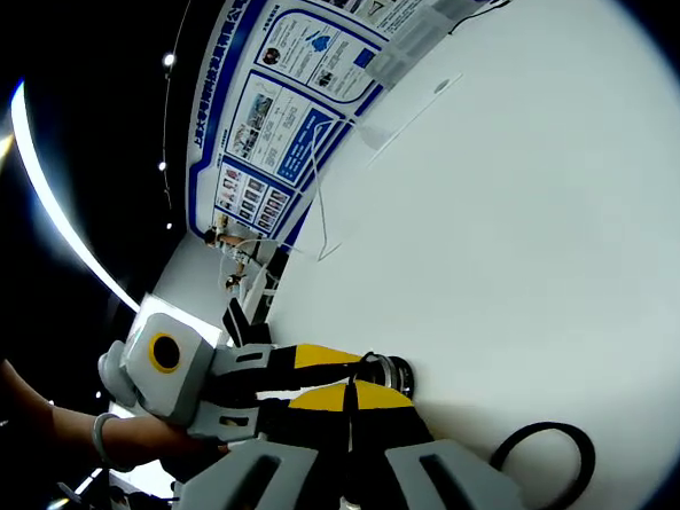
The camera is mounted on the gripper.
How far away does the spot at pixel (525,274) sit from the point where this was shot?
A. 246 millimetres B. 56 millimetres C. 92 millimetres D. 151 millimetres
C.
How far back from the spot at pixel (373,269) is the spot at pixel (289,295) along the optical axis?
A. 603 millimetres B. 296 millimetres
B.
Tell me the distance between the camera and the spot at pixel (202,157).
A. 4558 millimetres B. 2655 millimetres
B.
